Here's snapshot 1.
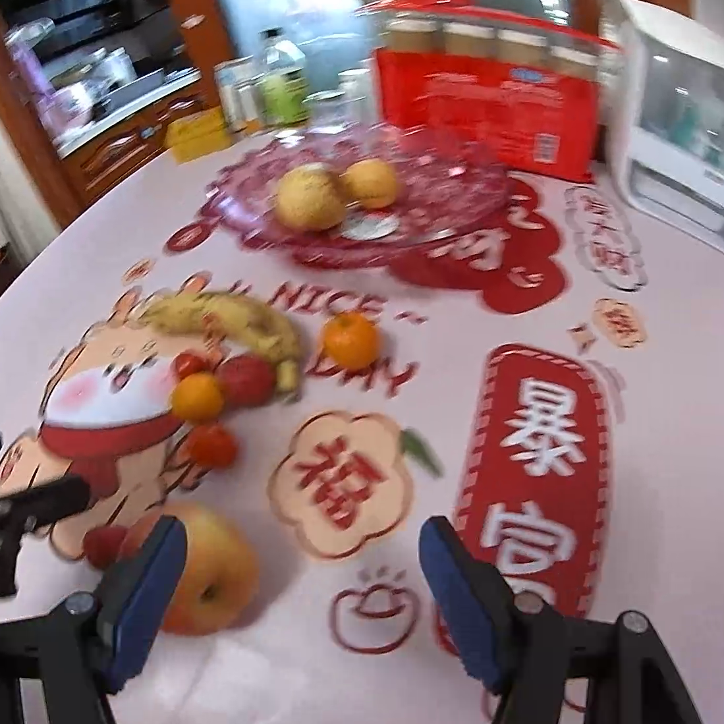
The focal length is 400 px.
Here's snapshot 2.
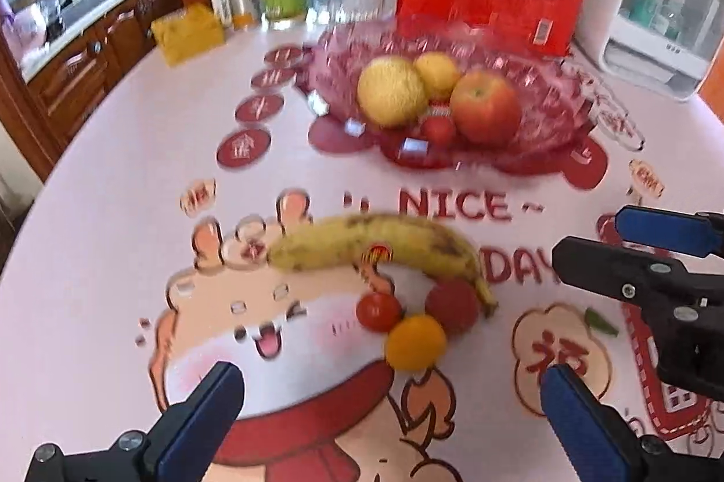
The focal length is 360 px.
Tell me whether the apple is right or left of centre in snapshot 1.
left
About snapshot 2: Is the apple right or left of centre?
right
